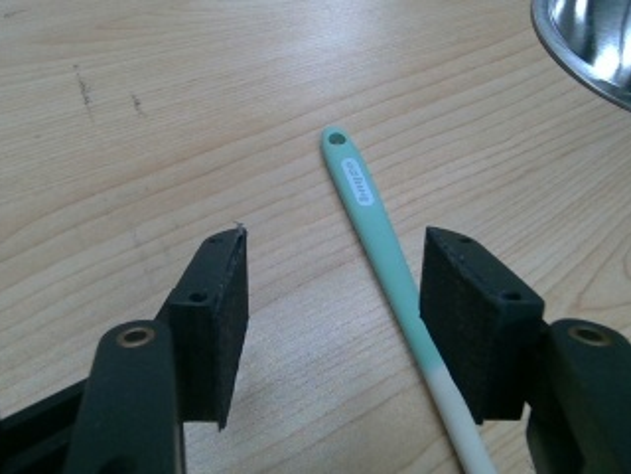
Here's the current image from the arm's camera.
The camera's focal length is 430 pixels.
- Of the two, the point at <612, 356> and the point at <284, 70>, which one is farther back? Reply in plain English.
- It would be the point at <284, 70>.
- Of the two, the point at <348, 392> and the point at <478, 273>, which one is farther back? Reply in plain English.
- It would be the point at <348, 392>.
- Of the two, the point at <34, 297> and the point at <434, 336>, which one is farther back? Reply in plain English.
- It would be the point at <34, 297>.
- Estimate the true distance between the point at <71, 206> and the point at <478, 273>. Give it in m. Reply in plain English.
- It comes to 0.154 meters.
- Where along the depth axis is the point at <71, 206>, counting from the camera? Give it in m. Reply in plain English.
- It's about 0.165 meters away.
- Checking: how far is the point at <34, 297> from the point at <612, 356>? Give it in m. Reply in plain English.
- Somewhere around 0.165 meters.
